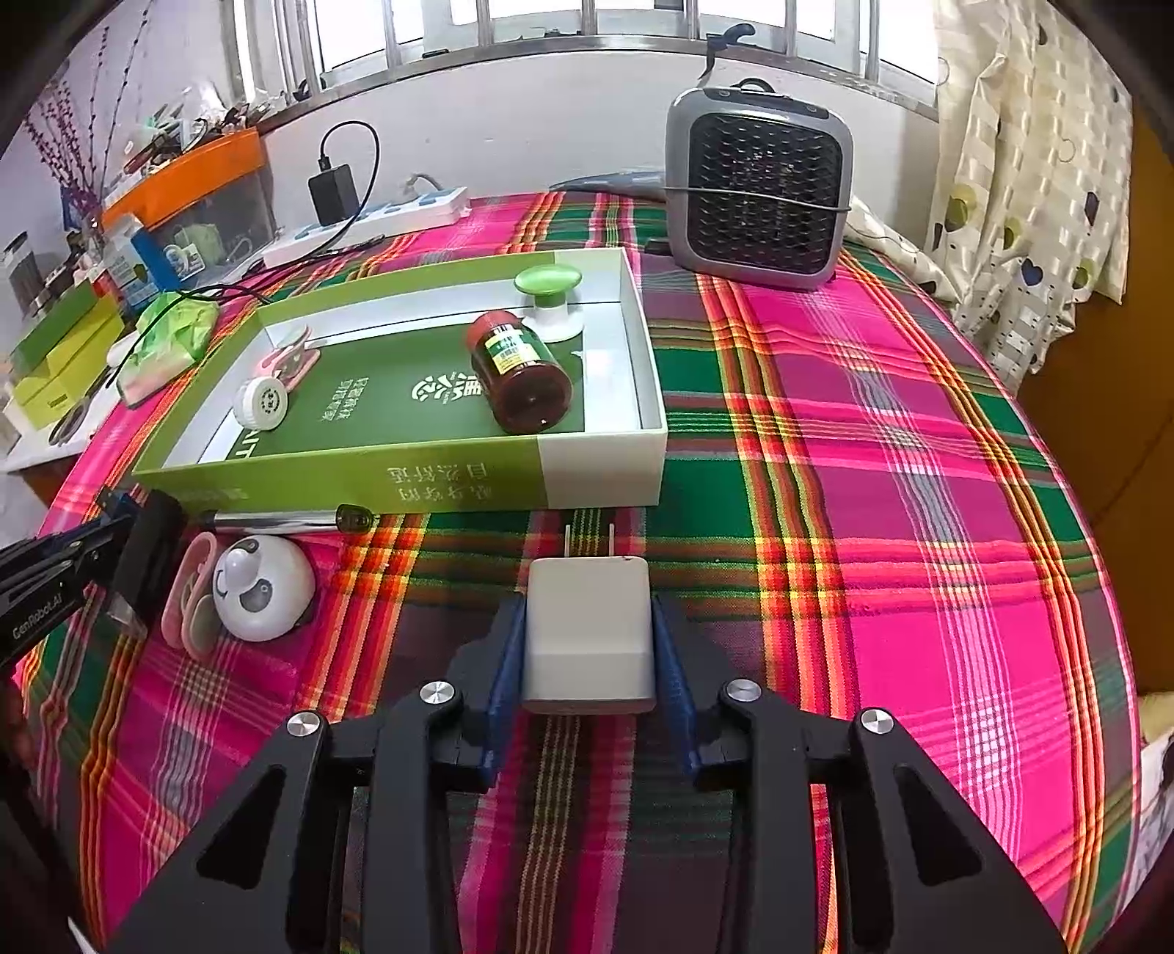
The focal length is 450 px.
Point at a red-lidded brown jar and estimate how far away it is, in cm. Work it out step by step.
Location: (522, 371)
Endpoints: (483, 386), (553, 355)
Apparent size = √((553 − 483)² + (386 − 355)²) = 77 px
Physical size ≈ 2.8 cm
Distance = focal length × physical size / apparent size = 450 × 2.8 / 77 = 16.4 cm
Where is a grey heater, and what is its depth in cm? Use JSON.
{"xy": [759, 188], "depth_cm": 20.5}
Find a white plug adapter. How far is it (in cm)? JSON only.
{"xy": [590, 635], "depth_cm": 10.5}
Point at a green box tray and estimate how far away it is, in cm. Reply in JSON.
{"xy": [470, 481], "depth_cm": 14.0}
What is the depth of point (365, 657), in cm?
12.2
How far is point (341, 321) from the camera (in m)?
0.236
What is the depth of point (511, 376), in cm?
15.3
